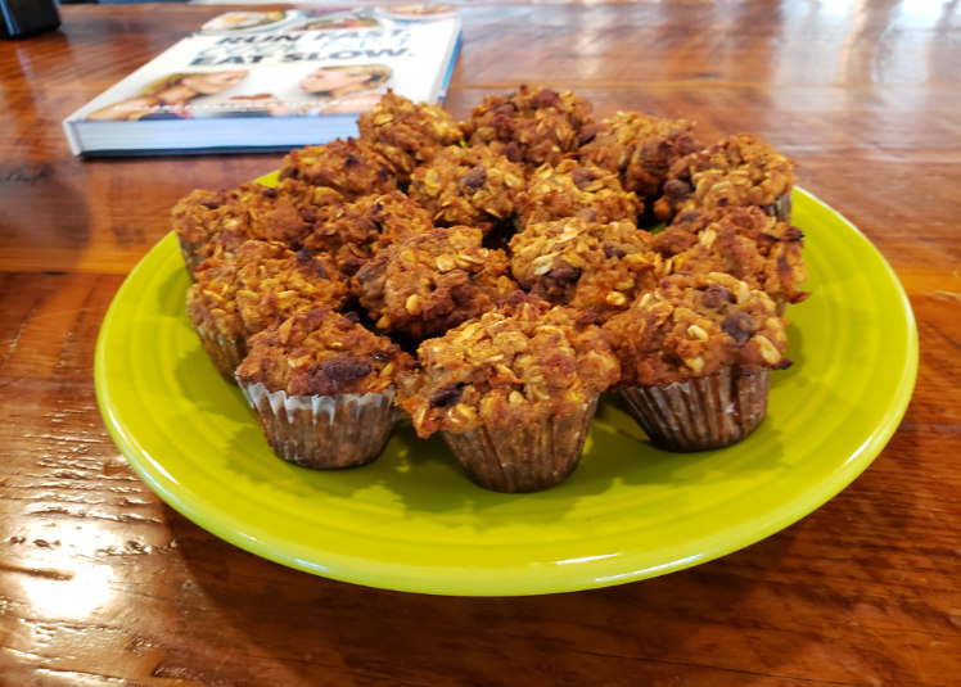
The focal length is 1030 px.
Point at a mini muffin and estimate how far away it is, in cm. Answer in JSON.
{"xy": [511, 392], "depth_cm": 28.7}
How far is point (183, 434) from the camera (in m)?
0.314
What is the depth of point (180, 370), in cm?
34.8
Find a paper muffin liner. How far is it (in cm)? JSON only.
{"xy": [523, 452], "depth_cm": 29.5}
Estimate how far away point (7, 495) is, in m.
0.334
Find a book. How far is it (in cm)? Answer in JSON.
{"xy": [271, 82], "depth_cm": 59.4}
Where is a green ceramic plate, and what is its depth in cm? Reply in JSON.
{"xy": [519, 532], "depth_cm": 27.6}
